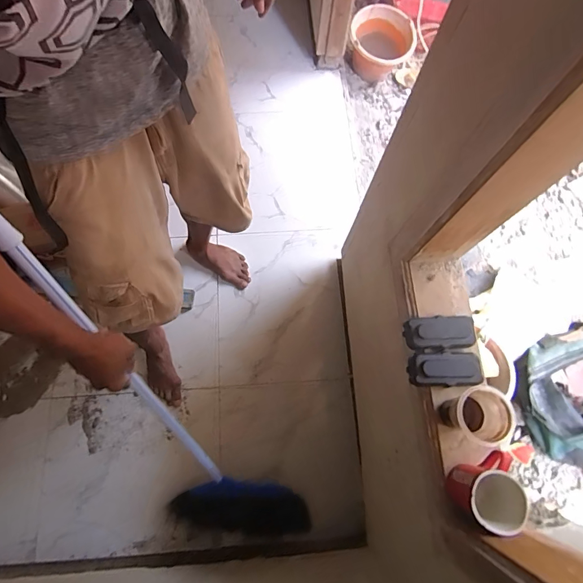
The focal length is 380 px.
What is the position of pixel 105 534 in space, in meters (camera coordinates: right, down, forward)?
(-0.494, 0.638, 1.005)

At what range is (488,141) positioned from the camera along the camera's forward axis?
382mm

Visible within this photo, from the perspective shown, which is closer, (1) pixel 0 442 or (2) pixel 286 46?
(1) pixel 0 442

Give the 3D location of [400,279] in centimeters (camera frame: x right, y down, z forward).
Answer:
(18.7, -2.3, 65.6)

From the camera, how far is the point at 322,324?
3.891 feet

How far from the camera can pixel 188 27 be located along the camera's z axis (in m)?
0.446

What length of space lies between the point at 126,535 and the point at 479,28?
127.1 cm

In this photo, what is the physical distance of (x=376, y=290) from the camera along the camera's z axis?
796 mm

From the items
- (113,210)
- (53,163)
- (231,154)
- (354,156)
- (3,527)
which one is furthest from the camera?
(354,156)

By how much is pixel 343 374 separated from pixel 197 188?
0.687m

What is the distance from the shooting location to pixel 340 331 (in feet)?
3.848

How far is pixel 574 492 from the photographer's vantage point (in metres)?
1.114

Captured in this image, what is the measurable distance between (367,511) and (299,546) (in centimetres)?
21.1

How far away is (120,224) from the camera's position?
1.845ft

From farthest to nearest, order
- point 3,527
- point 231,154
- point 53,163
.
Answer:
point 3,527, point 231,154, point 53,163

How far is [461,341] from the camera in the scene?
0.592 m

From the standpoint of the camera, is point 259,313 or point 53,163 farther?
point 259,313

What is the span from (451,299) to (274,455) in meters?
0.700

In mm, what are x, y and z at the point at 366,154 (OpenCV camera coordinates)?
(268, -495, 1352)

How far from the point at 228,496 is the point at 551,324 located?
3.597 feet

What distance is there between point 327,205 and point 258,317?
459 millimetres

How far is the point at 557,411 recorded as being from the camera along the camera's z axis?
1072mm

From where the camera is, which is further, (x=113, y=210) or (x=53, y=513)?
(x=53, y=513)
